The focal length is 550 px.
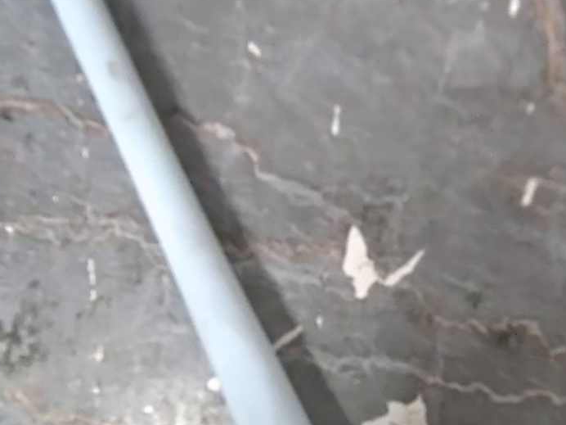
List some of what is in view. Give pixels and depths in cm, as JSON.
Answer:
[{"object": "pale blue toothbrush", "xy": [216, 300], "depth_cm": 8.5}]

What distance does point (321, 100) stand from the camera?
81 mm

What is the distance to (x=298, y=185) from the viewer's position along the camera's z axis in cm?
8.3

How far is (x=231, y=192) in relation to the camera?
8.5 cm

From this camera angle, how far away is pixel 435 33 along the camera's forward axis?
3.02 inches

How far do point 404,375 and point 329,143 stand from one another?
0.034 metres

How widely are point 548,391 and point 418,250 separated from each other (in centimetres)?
2.8

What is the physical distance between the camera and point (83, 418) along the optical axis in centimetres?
9.4

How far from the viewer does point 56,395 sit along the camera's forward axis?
3.75 inches

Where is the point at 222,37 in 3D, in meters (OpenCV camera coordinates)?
(-0.007, -0.022, 0.084)

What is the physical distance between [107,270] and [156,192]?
1.5cm

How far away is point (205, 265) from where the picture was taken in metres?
0.085

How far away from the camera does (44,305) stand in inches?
3.71

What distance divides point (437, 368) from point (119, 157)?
56mm

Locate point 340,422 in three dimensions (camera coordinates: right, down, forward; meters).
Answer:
(0.009, 0.031, 0.083)
